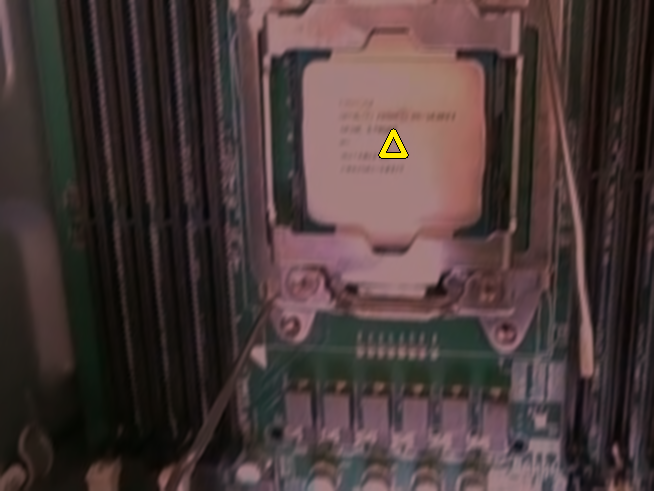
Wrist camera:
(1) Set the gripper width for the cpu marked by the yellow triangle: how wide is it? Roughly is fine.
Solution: About 0.04 m.
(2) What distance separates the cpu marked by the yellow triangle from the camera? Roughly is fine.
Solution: About 0.17 m.
